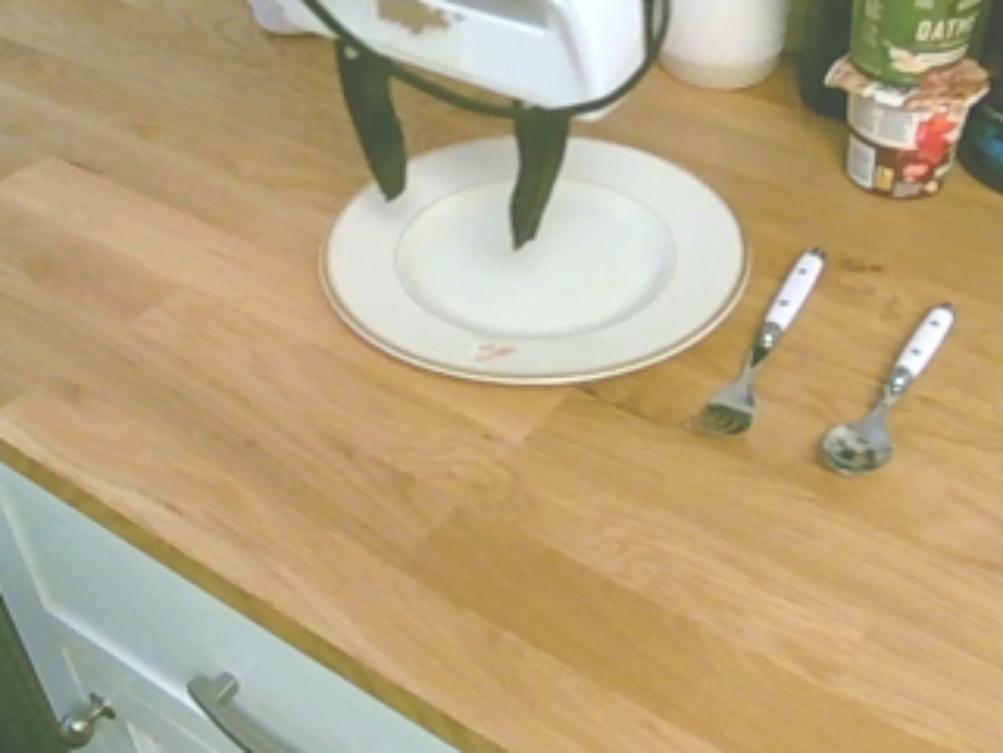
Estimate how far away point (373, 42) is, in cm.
60.0
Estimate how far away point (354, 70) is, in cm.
62.9
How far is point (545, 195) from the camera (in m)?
0.625
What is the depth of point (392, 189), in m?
0.671
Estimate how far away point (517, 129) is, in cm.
58.9
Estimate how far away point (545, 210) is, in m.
0.636
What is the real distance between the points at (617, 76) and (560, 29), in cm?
3.2
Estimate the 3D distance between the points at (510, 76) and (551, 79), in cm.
2.3
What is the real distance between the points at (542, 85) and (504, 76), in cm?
2.1
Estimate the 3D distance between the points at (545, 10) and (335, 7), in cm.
12.3
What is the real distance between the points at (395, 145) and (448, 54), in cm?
9.6
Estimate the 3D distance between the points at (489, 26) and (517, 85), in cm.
3.0
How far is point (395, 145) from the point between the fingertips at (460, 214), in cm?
5.0
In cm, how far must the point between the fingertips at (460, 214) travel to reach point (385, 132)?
5.8
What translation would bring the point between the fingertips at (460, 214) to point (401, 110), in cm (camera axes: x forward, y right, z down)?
-1.0, -3.1, -5.4
